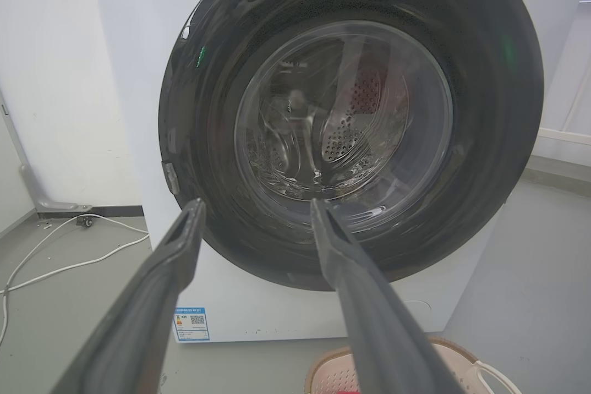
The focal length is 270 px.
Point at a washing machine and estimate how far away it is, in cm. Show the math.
Pixel: (352, 102)
Endpoints: (136, 171), (521, 171)
Apparent span = 521 - 136 = 385 px
Actual span ≈ 55.6 cm
Distance from the camera = focal length × actual span / apparent span = 270 × 55.6 / 385 = 39.0 cm
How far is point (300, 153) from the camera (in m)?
0.464
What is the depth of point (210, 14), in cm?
29.6
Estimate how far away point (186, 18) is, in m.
0.315
